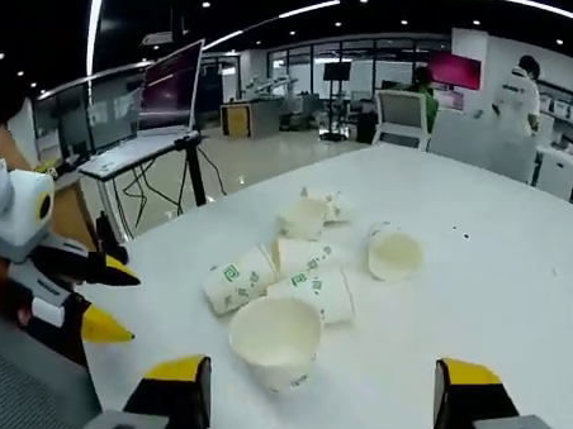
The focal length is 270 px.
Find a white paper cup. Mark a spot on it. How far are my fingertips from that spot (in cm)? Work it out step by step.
Where the fingertips would meet: pixel (342, 341), depth: about 12.8 cm
White paper cup: pixel (393, 252), depth: about 35.1 cm
Ahead = object depth - fingertip depth = 35.1 - 12.8 = 22.3 cm
Right of the fingertips: about 8.8 cm
Down from the fingertips: about -2.9 cm
Straight-line distance = sqrt(ahead^2 + right^2 + down^2) = sqrt(22.3^2 + 8.8^2 + (-2.9)^2) = 24.1 cm
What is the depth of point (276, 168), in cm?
307.0
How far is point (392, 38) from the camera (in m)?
4.15
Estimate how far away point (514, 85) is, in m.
1.49
